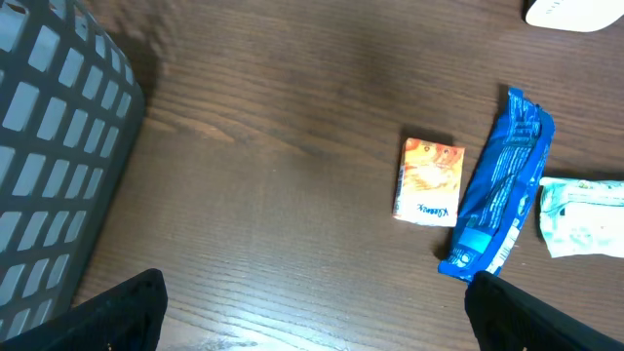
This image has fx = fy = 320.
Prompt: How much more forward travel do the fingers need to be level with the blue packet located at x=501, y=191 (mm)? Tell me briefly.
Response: The approach depth from the fingertips to the blue packet located at x=501, y=191 is about 180mm.

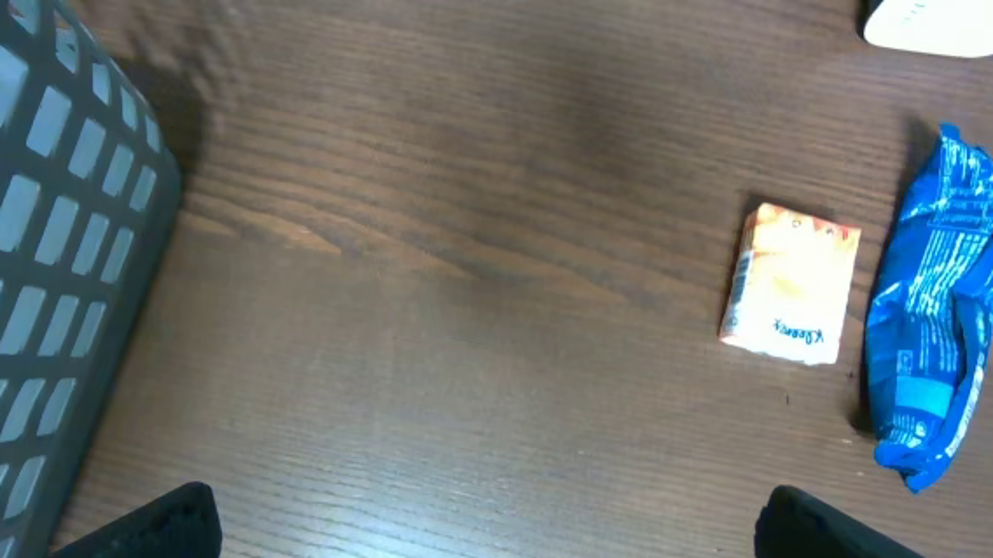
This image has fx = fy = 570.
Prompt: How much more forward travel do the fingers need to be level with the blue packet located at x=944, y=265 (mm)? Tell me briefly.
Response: The approach depth from the fingertips to the blue packet located at x=944, y=265 is about 212mm.

